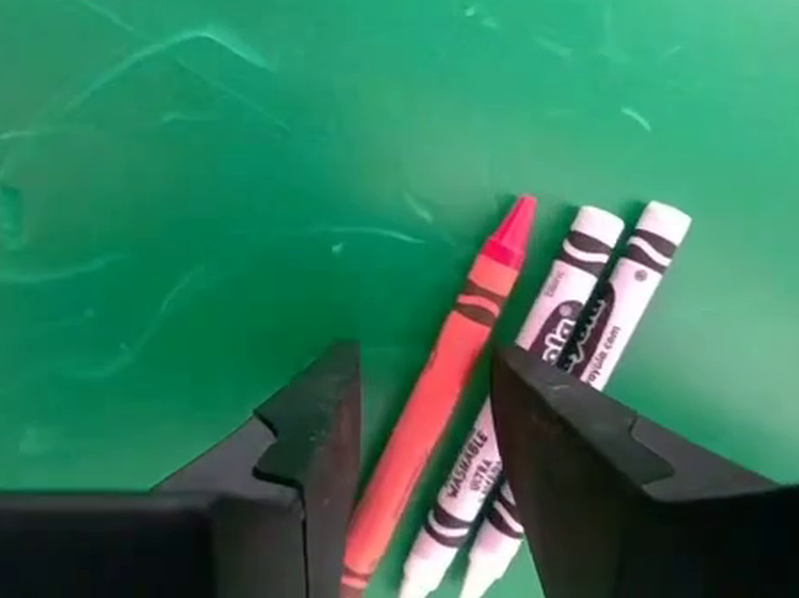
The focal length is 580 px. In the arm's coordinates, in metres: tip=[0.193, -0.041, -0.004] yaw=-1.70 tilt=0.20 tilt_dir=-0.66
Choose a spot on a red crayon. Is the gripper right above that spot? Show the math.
Red crayon: at (443, 385)
Where the gripper would land: (438, 367)
Offset right in the picture ≈ 0.001 m
Offset up in the picture ≈ -0.004 m
Picture right, in the arm's axes = (cos(yaw), sin(yaw)) = (cos(-1.70), sin(-1.70)) = (-0.129, -0.992)
Picture up, in the arm's axes = (-sin(yaw), cos(yaw)) = (0.992, -0.129)
Move = offset right × picture right + offset up × picture up = 0.001 × (-0.129, -0.992) + (-0.004) × (0.992, -0.129) = (-0.004, 0.000) m
Target = tip + move = (0.193, -0.041) + (-0.004, 0.000) = (0.189, -0.041) m
Distance to move = √((-0.004)² + 0.000²) = 0.004 m
Lined up (within 0.02 m)? 0.004 < 0.02, so yes
